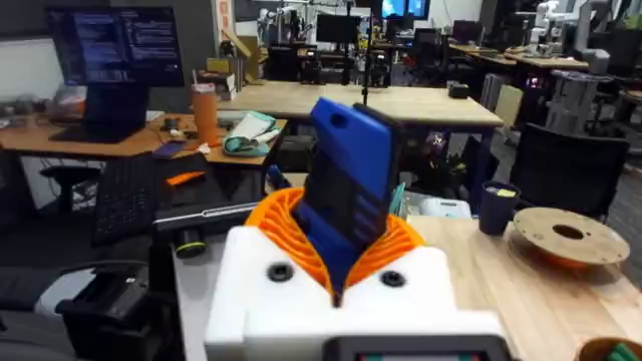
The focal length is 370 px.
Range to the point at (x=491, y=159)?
The point at (x=491, y=159) sits about 7.6 feet away.
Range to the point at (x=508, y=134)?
The point at (x=508, y=134) sits about 13.3 feet away.
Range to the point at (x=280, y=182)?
The point at (x=280, y=182) sits about 3.7 feet away.
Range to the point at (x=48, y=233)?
The point at (x=48, y=233) sits about 4.7 feet away.
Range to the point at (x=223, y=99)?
The point at (x=223, y=99) sits about 8.0 feet away.
